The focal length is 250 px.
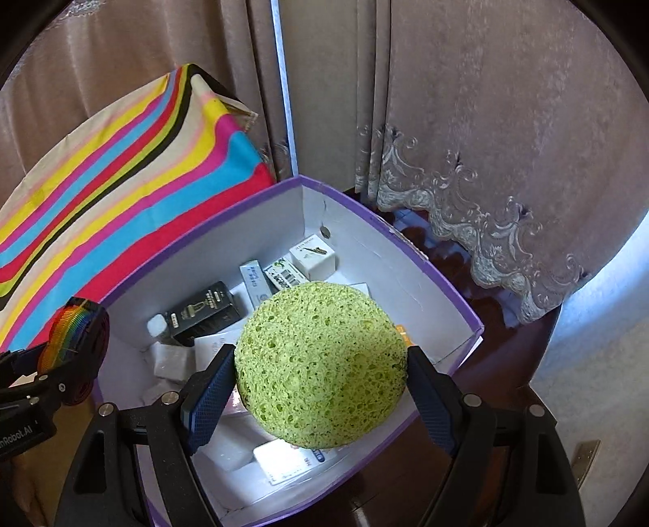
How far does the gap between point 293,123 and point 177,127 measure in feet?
1.45

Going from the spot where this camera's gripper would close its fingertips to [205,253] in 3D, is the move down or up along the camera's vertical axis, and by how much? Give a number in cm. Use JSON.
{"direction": "up", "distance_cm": 6.5}

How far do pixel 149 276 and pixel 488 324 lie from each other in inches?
43.19

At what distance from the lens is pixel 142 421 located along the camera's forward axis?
2.27 inches

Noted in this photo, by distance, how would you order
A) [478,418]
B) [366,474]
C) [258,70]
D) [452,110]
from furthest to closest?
[366,474]
[452,110]
[258,70]
[478,418]

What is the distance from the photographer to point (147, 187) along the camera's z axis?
30.9cm

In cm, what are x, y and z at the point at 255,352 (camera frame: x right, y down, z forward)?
(-2.8, 3.1, 10.1)

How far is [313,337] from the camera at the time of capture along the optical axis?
0.327 ft

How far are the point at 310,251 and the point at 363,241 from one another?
72 millimetres

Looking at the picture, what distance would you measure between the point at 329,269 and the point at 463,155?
2.181 feet

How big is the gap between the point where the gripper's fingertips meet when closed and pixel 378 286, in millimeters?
158

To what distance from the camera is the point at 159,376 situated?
221 millimetres

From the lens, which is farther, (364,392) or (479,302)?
(479,302)

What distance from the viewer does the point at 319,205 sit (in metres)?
0.28

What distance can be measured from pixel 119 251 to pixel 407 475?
932 mm

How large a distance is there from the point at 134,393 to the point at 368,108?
101.7 cm

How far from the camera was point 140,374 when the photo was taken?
0.23 m

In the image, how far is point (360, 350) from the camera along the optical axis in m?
0.10

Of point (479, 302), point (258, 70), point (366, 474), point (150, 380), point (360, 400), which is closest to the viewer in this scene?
point (360, 400)

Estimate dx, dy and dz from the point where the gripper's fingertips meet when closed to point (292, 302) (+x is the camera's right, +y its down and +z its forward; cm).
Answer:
(-1.4, -2.6, -1.8)

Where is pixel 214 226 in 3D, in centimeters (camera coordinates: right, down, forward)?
(-11.1, -5.5, 24.0)

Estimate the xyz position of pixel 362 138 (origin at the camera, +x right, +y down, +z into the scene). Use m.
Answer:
(0.167, -0.561, 0.871)

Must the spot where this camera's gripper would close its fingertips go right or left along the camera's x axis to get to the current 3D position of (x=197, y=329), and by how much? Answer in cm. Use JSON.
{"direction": "left", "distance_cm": 14.5}

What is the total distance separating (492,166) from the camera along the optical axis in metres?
0.56

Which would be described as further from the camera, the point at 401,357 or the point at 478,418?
the point at 401,357

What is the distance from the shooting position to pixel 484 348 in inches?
31.59
